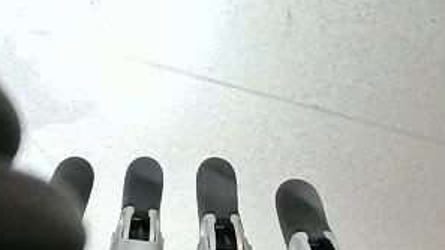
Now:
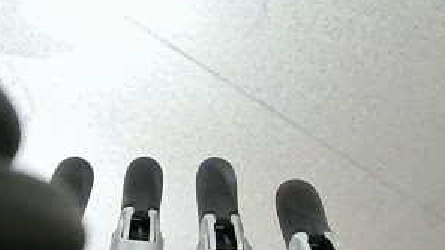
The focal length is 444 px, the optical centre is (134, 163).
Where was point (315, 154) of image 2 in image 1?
[386, 143]
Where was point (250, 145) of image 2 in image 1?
[316, 153]
